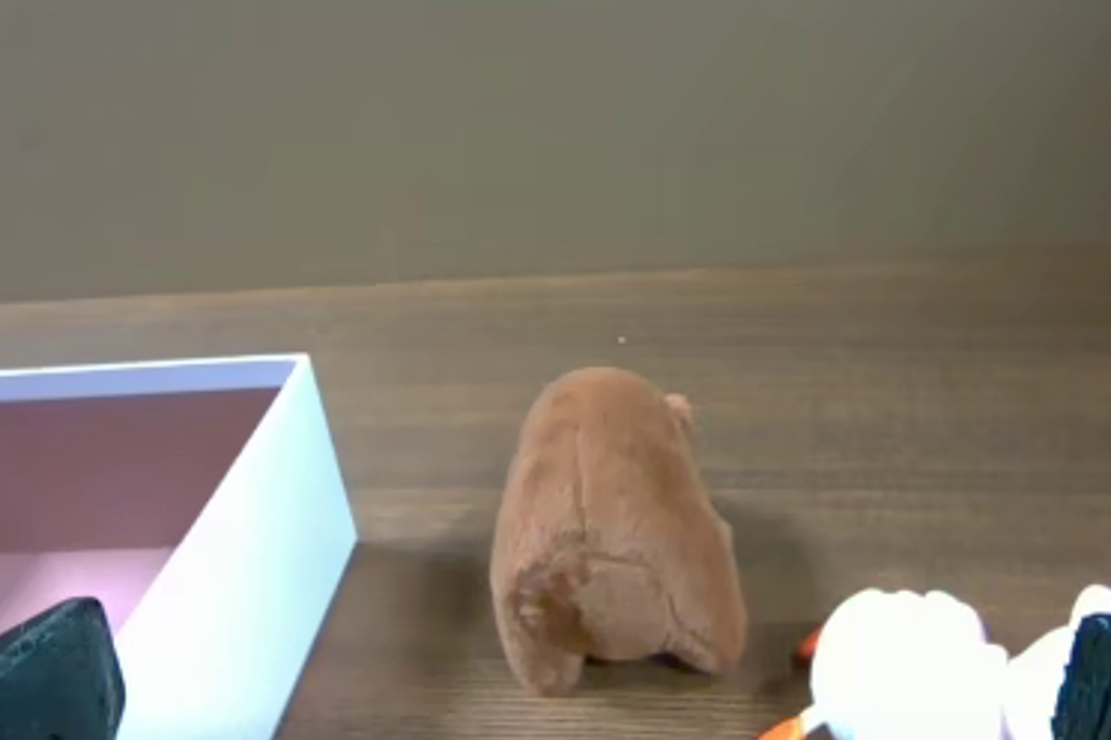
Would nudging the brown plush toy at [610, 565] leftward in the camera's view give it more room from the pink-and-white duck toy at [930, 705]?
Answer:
yes
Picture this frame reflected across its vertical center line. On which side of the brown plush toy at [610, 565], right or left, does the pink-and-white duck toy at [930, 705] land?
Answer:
left
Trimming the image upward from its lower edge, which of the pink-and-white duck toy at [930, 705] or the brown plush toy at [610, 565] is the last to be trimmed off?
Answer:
the brown plush toy
